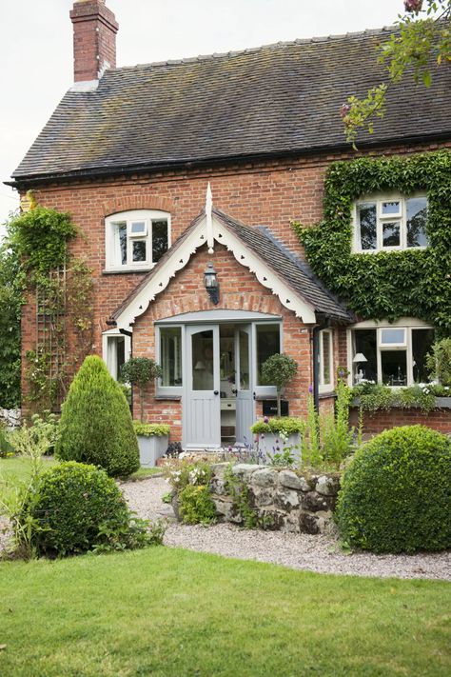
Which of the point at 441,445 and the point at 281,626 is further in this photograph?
the point at 441,445

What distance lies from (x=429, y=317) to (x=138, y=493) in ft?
24.9

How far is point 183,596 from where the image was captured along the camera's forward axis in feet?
20.8

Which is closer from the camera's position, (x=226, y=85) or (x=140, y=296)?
(x=140, y=296)

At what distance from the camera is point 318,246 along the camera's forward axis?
17094mm

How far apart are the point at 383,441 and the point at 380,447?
8 cm

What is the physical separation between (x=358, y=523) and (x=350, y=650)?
2825 mm

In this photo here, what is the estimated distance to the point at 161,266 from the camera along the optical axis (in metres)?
15.6

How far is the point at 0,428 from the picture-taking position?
17.8 metres

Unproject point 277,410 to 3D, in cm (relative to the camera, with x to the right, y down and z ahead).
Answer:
(102, 142, 1499)

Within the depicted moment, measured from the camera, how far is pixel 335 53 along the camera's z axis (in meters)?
19.9

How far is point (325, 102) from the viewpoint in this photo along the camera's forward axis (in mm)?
18469

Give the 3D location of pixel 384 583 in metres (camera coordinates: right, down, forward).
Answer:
(1.38, 2.11, 6.60)

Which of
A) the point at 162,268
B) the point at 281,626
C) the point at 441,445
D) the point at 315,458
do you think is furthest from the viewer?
the point at 162,268

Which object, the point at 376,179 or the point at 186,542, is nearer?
the point at 186,542

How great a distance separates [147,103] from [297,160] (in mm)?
5576

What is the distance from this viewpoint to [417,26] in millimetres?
6672

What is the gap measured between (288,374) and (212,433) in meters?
2.16

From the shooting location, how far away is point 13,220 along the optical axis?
19609 mm

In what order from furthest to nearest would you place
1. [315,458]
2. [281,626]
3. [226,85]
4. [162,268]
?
[226,85]
[162,268]
[315,458]
[281,626]

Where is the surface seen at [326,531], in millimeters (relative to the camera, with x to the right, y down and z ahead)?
(1142, 2177, 8617)

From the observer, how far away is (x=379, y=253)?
16.6 metres

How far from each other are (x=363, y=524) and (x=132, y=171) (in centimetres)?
1282
